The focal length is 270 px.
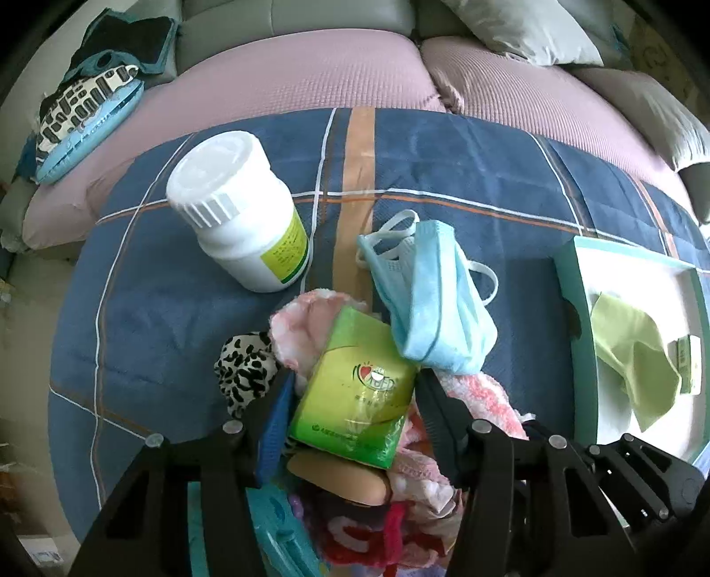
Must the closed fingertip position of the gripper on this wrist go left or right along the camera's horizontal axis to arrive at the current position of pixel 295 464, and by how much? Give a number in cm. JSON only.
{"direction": "left", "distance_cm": 2.5}

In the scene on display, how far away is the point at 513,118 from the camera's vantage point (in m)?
0.259

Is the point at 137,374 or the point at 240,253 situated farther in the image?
the point at 137,374

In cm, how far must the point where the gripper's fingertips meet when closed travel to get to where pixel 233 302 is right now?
10.0

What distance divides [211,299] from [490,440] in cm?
18.5

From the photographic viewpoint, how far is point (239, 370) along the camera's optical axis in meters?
0.123

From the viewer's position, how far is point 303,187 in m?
0.201

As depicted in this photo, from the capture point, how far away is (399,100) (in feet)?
0.915

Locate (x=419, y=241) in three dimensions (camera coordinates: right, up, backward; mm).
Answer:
(32, 31, -127)

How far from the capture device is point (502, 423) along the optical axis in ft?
0.345

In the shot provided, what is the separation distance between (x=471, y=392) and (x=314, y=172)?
0.197 meters

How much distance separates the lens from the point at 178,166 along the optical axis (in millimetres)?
100

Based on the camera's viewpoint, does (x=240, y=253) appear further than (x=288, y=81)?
No

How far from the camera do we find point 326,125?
230mm

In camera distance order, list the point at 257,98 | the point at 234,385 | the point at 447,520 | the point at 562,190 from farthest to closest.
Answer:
the point at 257,98 > the point at 562,190 > the point at 234,385 > the point at 447,520

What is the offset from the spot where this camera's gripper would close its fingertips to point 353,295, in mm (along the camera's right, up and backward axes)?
(0, 41, -37)

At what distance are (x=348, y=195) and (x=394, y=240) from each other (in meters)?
0.058

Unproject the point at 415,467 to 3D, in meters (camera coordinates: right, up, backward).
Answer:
(0.026, -0.068, -0.097)

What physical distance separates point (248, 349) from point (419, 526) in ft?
0.394

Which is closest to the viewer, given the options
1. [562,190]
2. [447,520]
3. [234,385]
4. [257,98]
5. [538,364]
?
[447,520]

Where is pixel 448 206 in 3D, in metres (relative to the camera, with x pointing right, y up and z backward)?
(0.071, 0.073, -0.184)

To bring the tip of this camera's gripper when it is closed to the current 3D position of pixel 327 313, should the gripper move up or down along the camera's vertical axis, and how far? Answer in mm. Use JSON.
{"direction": "up", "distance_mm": 31}

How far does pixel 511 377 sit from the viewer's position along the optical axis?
14.3 cm

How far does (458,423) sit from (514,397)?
0.092 metres

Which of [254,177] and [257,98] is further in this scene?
[257,98]

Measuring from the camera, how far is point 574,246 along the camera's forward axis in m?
0.135

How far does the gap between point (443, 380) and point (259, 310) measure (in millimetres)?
120
